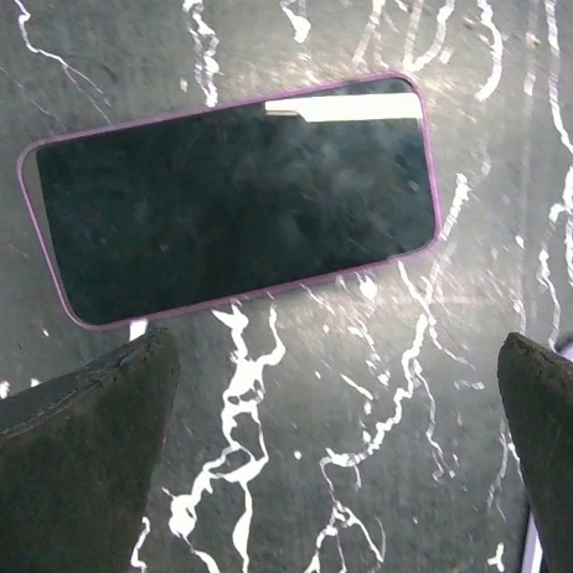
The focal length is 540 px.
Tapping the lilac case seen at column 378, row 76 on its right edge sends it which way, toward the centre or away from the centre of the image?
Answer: toward the centre
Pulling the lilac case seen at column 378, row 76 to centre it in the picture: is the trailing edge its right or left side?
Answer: right
